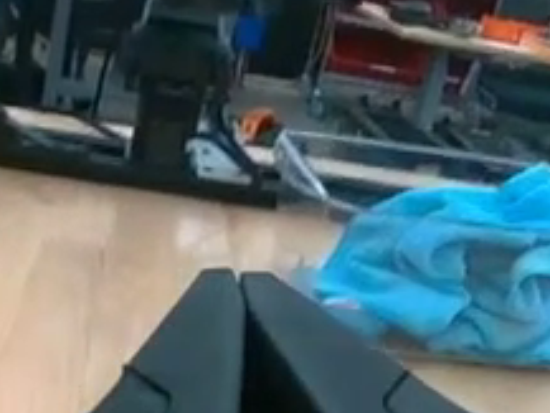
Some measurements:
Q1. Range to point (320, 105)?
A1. From where the picture was taken, point (320, 105) is about 372.2 centimeters away.

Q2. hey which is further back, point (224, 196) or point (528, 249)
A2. From the camera's viewpoint, the farther of point (224, 196) and point (528, 249) is point (224, 196).

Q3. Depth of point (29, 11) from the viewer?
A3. From where the picture was taken, point (29, 11) is about 245.1 centimeters away.

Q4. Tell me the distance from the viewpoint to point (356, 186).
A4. Relative to the camera, point (356, 186) sits at a depth of 61.7 centimeters.

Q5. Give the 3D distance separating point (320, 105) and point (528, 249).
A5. Straight-line distance, point (320, 105) to point (528, 249): 320.6 centimeters.

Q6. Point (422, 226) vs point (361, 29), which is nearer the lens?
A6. When point (422, 226) and point (361, 29) are compared by distance to the camera, the closer is point (422, 226).

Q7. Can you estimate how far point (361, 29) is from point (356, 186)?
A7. A straight line from point (356, 186) to point (361, 29) would be 321.4 centimeters long.

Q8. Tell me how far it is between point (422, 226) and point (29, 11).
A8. The real-world distance between point (422, 226) and point (29, 11) is approximately 217.8 centimeters.

